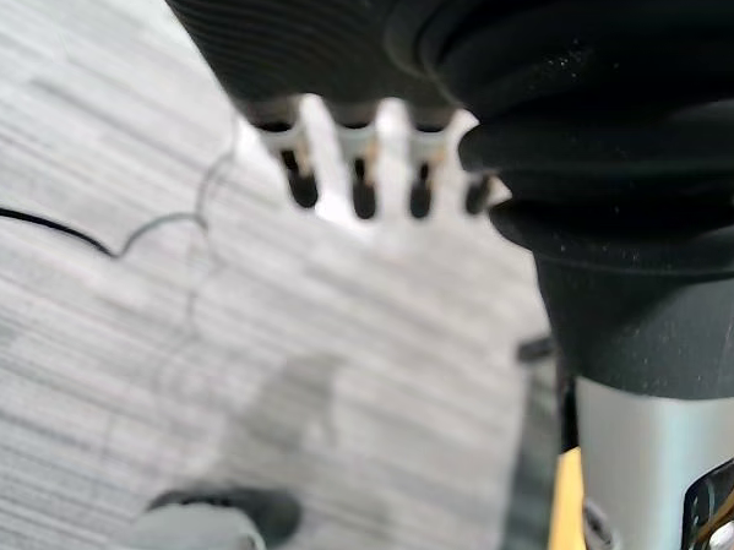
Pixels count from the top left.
- What's the straight distance from the point at (465, 141) over to the floor at pixel (94, 350) (centimetres)? Number only.
= 61.0
